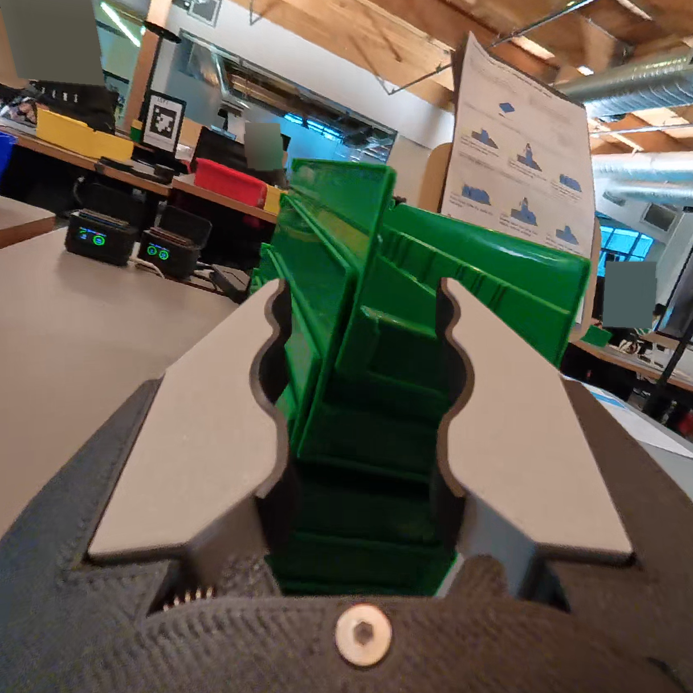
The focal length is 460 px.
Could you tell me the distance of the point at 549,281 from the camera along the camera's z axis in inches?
8.38

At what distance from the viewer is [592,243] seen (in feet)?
2.399

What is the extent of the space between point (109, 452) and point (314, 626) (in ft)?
0.152

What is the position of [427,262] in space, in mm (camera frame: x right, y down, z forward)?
(60, -62, 325)

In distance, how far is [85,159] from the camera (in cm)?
163.1

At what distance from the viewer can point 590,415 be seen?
3.23 inches

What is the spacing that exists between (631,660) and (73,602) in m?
0.064

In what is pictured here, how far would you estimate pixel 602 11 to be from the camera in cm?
403.8

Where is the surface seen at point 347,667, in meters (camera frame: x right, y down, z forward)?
(0.000, 0.033, 0.050)

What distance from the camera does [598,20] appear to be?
4191 millimetres

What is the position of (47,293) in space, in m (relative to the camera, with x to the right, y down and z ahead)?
(-0.298, -0.057, 0.479)

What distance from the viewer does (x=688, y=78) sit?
303.8cm

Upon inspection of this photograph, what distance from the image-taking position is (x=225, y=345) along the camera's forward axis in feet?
0.339

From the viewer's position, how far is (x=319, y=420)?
182 millimetres
